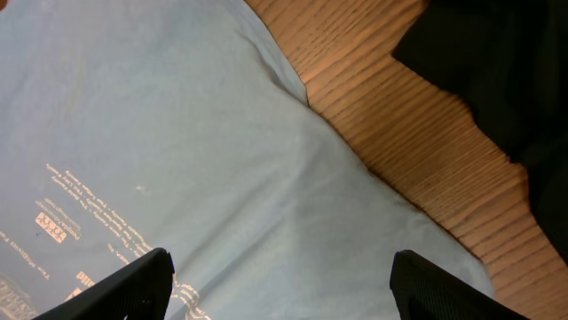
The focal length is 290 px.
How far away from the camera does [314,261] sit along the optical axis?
26.7cm

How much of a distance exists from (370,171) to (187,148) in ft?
0.553

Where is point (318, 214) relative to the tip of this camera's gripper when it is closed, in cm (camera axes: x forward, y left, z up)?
(16.4, -3.3, -1.5)

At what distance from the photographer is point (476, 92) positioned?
20.1 cm

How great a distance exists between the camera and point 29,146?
1.035 feet

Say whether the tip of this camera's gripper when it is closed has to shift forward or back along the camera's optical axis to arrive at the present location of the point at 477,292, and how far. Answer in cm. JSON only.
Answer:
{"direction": "back", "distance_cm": 3.1}

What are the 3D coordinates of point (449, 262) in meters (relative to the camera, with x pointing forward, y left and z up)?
(0.240, -0.142, -0.087)

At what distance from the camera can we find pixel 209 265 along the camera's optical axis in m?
0.291

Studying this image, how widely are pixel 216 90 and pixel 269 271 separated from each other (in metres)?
0.178

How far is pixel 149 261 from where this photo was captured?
8.0cm

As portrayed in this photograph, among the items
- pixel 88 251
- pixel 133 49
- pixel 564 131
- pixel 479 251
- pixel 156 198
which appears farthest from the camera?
pixel 88 251

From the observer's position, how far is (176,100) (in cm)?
26.8

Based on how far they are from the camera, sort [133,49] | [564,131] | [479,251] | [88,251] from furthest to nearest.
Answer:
[88,251] → [133,49] → [479,251] → [564,131]

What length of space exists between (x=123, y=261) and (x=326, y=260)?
22.2 cm

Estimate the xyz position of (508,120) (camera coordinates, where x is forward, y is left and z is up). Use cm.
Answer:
(20.5, -16.4, 2.8)

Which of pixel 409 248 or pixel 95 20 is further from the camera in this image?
pixel 95 20

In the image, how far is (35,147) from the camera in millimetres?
314

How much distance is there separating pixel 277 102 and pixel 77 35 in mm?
211

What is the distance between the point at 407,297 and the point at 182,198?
24.2cm

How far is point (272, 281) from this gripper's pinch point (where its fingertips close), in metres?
0.203

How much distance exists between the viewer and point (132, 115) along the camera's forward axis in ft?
0.921

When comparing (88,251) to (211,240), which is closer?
(211,240)

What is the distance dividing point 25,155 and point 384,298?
1.335 ft

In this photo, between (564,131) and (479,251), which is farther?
(479,251)

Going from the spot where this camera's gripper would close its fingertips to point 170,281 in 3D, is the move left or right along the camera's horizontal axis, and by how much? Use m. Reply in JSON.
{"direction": "left", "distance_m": 0.037}

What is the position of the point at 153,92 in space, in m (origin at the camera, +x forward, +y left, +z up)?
(0.272, 0.122, 0.062)

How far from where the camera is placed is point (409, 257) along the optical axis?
0.084 metres
